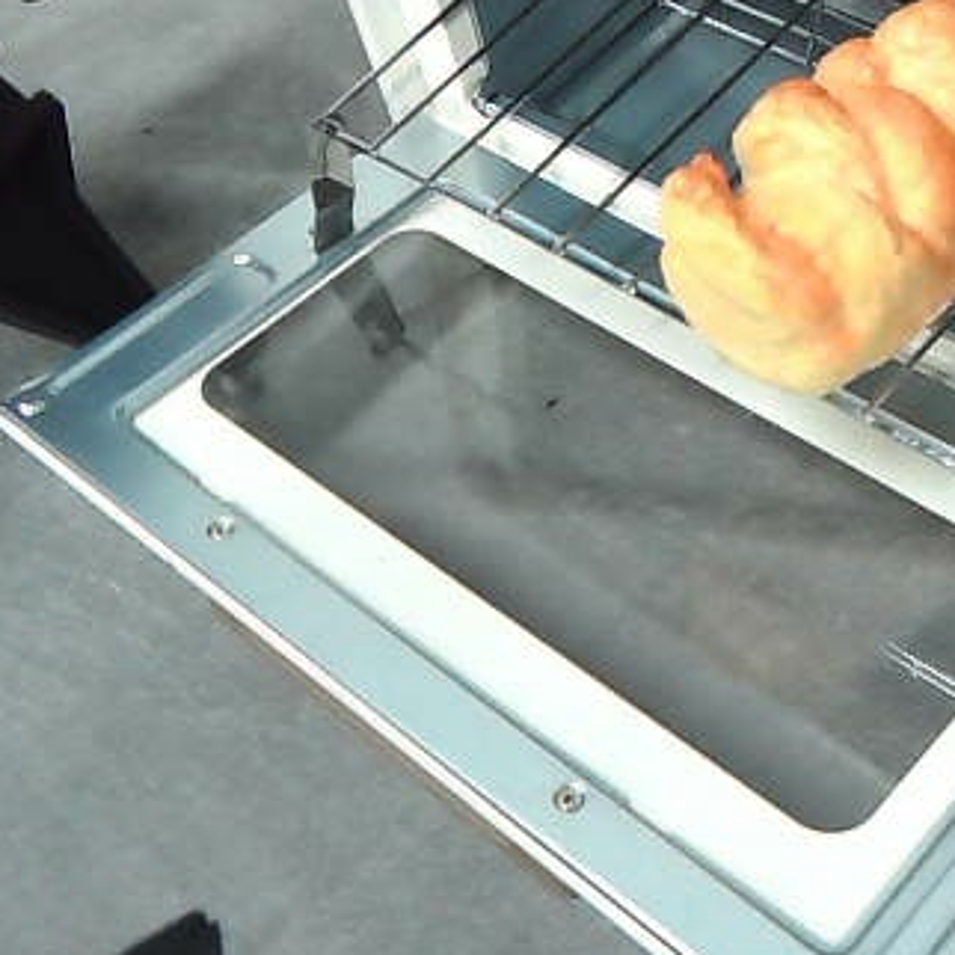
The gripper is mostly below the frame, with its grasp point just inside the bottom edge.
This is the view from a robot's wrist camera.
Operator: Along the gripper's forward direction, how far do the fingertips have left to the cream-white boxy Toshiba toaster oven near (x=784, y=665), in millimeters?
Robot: Close to 227 mm.
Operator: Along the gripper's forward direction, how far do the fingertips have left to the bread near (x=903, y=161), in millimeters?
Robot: Close to 180 mm.
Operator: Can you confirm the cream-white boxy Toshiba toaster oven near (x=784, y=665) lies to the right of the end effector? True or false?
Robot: true
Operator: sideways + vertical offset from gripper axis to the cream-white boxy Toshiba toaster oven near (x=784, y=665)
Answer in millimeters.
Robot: The alignment correction needed for the cream-white boxy Toshiba toaster oven near (x=784, y=665) in the gripper's frame is 45 mm to the right and 67 mm down.
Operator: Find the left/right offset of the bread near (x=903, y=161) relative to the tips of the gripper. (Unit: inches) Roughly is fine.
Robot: 2 in to the right to line up with the bread near (x=903, y=161).
